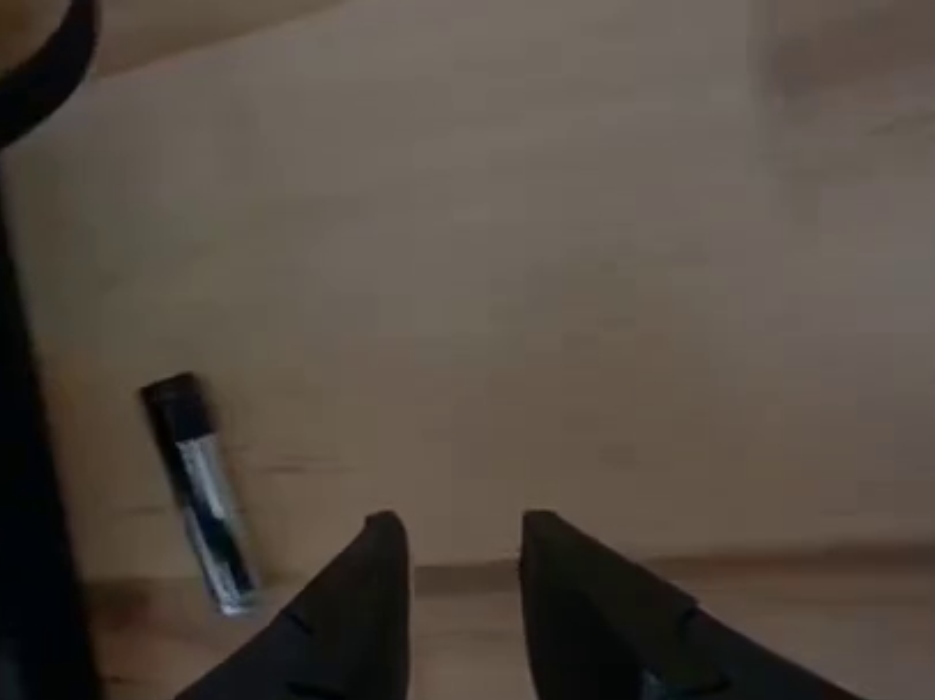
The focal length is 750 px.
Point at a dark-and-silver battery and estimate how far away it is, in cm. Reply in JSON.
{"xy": [201, 528], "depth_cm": 14.1}
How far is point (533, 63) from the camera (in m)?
0.112
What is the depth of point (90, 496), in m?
0.147
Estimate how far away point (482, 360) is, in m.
0.122
